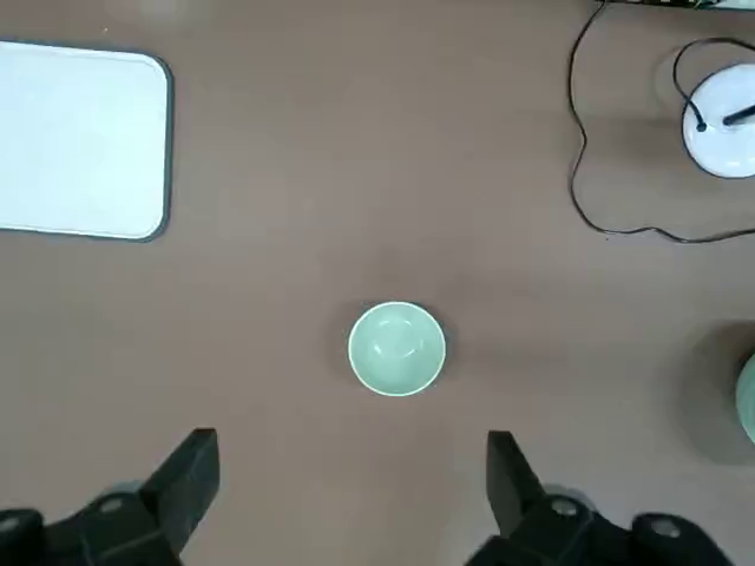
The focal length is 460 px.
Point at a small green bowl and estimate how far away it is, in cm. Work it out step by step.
Position in the image: (398, 347)
Edge pixels: (347, 349), (446, 349)
Size in the image = 446 - 347 = 99 px
Actual size: about 12.9 cm
Depth = focal length * actual size / size in the image = 460 * 12.9 / 99 = 59.9 cm
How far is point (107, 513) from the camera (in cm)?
9.4
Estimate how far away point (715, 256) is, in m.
0.604
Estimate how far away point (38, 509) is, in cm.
66.0
